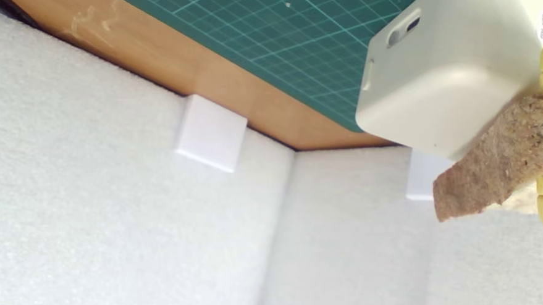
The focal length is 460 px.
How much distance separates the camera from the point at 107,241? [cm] 45.3 cm.
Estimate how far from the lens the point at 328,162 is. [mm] 577 mm.
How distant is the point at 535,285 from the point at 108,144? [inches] Estimated: 15.5 in.
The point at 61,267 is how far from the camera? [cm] Approximately 42.5 cm.
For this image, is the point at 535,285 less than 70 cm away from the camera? yep
